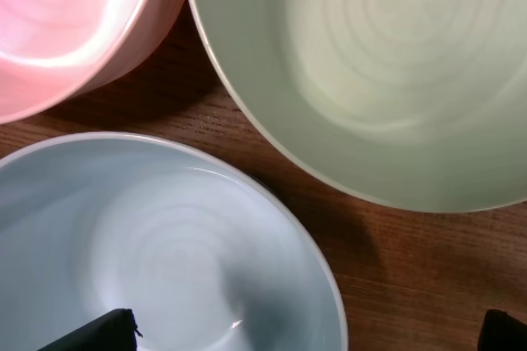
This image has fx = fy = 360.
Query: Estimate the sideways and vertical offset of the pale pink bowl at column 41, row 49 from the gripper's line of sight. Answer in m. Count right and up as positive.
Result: [-0.094, 0.065]
